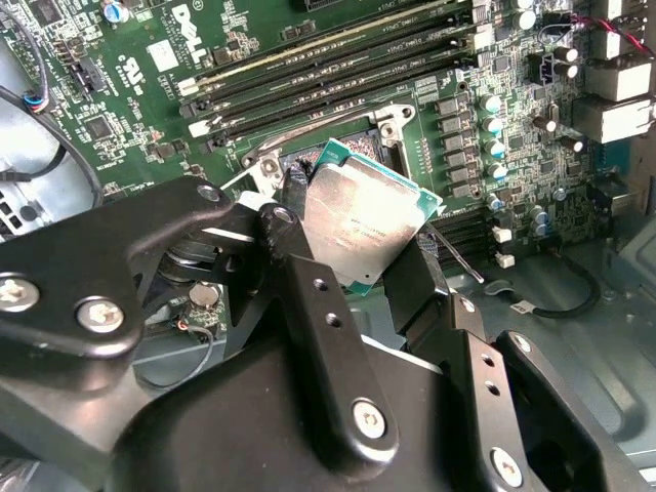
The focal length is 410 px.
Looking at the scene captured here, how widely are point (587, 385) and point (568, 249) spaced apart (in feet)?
0.35

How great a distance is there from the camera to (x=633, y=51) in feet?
0.64

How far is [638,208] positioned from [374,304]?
0.17 metres

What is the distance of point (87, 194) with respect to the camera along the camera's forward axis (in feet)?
0.86

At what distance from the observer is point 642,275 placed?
204mm

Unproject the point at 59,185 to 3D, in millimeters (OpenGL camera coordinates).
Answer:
(-173, 38, -260)

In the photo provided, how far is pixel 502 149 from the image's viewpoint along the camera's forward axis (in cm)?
22.8

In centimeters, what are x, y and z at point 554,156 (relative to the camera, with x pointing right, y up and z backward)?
(13.6, 5.2, -24.0)

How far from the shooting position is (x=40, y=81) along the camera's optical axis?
202 millimetres

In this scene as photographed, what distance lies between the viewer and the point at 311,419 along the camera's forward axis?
6.7 cm

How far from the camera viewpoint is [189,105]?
8.07 inches

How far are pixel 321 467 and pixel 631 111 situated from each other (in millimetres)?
226

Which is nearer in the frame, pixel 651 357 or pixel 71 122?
pixel 651 357

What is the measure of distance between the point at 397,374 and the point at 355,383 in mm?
19

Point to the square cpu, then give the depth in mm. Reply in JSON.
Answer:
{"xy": [364, 220], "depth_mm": 143}

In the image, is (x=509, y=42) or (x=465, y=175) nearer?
(x=509, y=42)

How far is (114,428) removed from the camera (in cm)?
6.0

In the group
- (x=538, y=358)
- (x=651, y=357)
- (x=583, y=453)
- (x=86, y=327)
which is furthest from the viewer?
(x=651, y=357)
